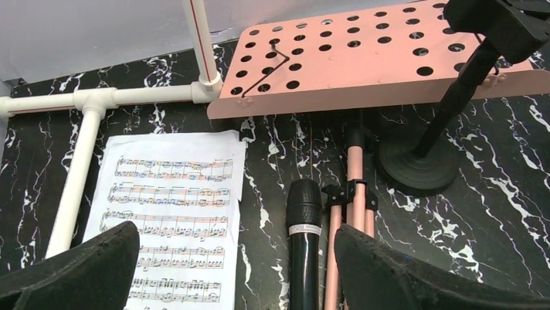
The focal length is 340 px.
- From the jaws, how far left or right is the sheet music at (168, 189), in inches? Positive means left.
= 3.9
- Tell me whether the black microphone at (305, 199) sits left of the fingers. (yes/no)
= no
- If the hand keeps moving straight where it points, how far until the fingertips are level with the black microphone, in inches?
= 6.6
